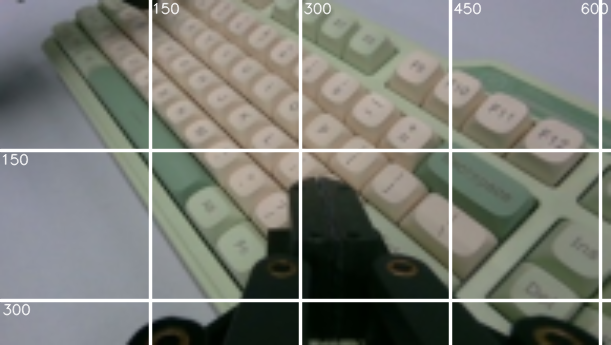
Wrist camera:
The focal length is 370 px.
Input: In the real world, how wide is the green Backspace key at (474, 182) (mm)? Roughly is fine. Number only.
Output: 18
